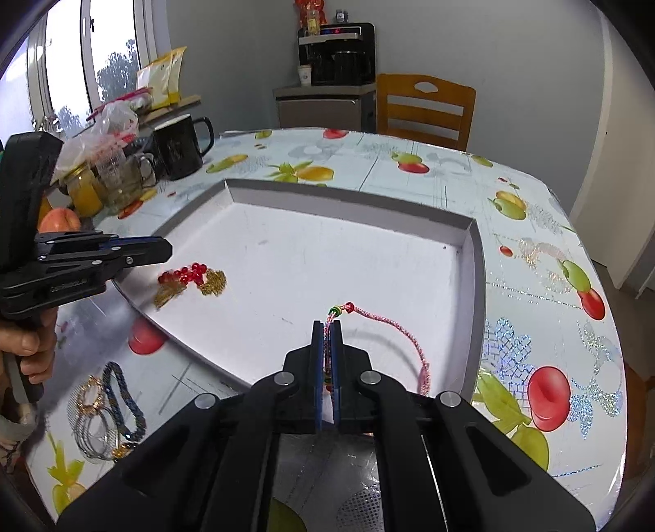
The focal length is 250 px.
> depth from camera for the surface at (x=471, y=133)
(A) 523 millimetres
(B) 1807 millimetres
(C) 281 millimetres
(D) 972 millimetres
(D)
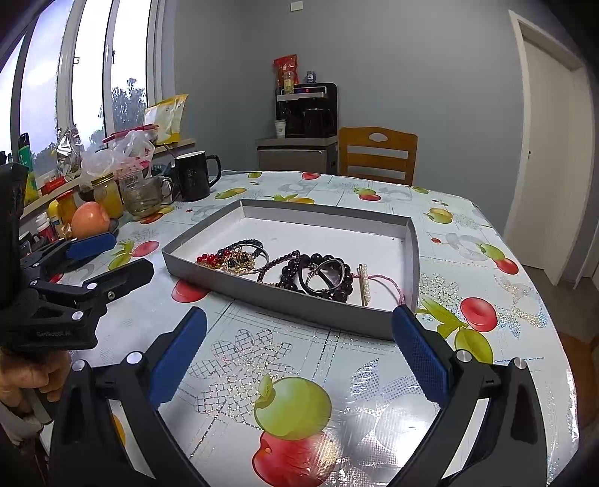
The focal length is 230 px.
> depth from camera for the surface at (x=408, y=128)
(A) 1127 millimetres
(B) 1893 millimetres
(A)
